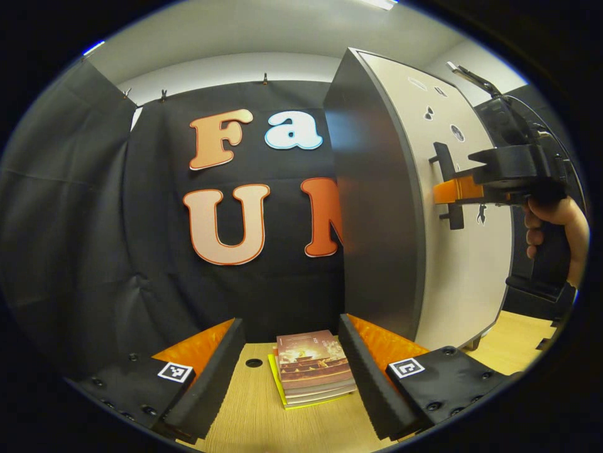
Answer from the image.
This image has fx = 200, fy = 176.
more distant: pixel (281, 353) or pixel (404, 162) ... pixel (281, 353)
viewer distance to pixel (387, 241) (inches) ... 13.8
pixel (245, 253) z distance from camera (inches) ... 25.8
pixel (404, 162) to pixel (266, 292) dist (inches) ... 24.0
